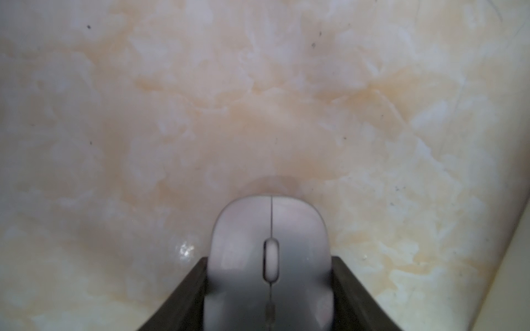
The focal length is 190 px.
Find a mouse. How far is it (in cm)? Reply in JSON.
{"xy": [269, 290], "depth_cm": 7.5}
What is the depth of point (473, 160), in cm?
10.9
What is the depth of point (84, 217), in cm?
10.1
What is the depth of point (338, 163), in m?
0.106
